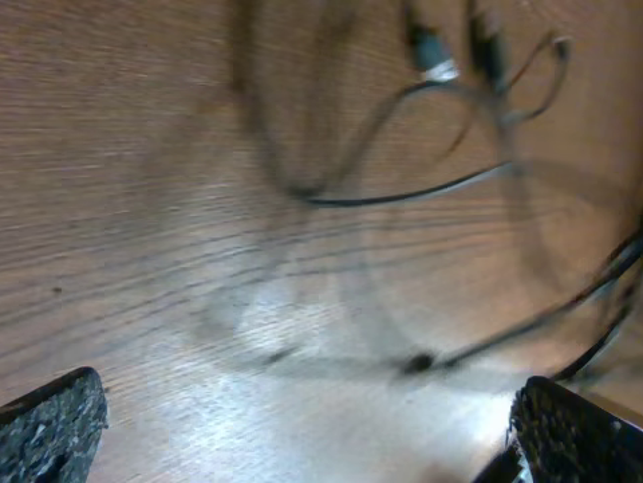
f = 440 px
What's the camera's distance to point (x=127, y=298) in mm? 150 millimeters.
how far point (x=638, y=142) from point (x=38, y=224)
(in mm) 799 millimeters.
distance point (x=244, y=86) and point (x=127, y=298)
(in mm) 87 millimeters.
Need to know the nearer one: point (x=244, y=86) or point (x=255, y=407). Point (x=244, y=86).
Is it point (x=373, y=87) or point (x=484, y=443) that's closer to the camera? Point (x=373, y=87).
Please report the distance between the lens and point (x=638, y=142). (in mm) 665 millimeters.
For this image, determine the depth of point (x=38, y=224). (in mm) 125 millimeters.
